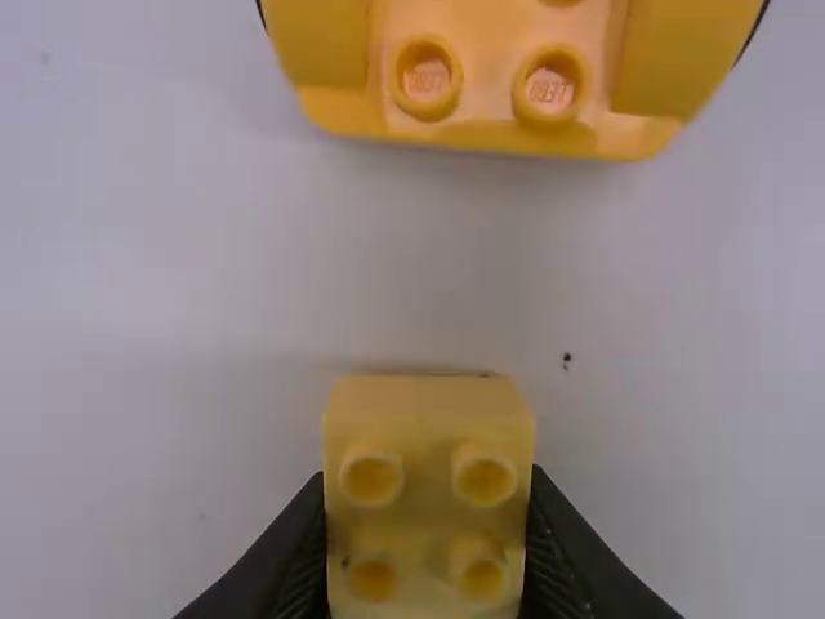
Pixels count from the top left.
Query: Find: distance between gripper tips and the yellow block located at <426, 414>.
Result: About 1.1 inches.
